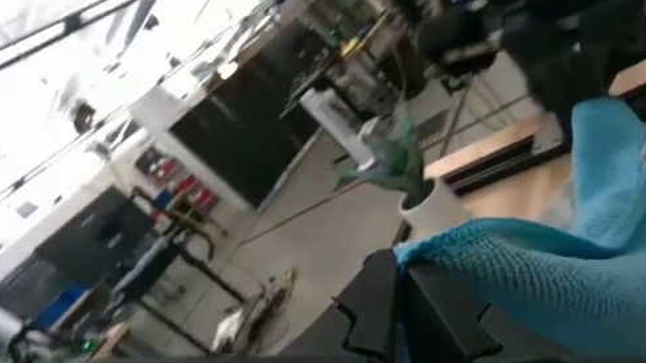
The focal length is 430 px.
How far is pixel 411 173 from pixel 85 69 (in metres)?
5.078

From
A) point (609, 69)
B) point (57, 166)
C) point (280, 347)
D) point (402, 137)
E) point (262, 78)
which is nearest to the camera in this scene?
point (609, 69)

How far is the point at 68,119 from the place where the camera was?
4.794 metres

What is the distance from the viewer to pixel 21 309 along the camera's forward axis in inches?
141.10

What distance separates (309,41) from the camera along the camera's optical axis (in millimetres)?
5147

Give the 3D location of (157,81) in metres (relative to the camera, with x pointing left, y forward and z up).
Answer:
(1.919, 5.203, 1.173)

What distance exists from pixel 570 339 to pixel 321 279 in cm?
308.8

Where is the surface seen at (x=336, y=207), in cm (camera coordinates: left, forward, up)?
(-12.9, 394.3, -24.4)

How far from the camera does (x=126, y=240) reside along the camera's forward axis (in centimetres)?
307.2

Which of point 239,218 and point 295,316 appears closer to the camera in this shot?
point 295,316

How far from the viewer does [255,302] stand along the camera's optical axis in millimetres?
3382

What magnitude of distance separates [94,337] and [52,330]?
0.455 meters

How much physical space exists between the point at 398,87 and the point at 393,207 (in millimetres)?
1872

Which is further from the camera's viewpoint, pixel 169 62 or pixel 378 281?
pixel 169 62

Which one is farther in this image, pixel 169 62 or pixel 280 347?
pixel 169 62

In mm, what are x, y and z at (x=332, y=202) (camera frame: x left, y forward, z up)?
(-98, 4159, -206)

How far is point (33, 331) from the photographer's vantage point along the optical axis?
3.078 metres

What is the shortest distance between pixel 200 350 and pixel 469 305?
3585 millimetres

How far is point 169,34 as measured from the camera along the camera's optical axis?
5.093 metres

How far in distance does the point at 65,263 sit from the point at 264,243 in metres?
2.160

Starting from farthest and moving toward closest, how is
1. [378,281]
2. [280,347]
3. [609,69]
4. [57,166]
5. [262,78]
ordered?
[262,78]
[57,166]
[280,347]
[609,69]
[378,281]

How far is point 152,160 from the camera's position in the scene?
529.5cm

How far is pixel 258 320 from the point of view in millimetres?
3284
